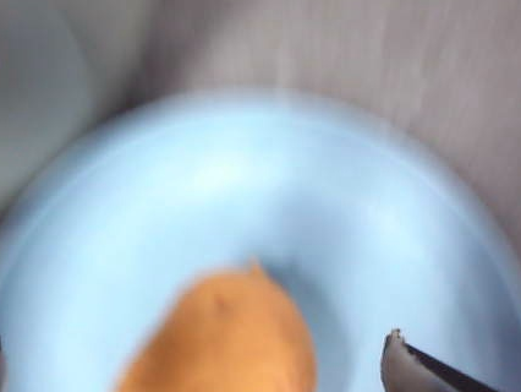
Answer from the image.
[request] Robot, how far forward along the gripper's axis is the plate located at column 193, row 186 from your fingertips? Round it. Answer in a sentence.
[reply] The approach depth from the fingertips to the plate located at column 193, row 186 is about 10cm.
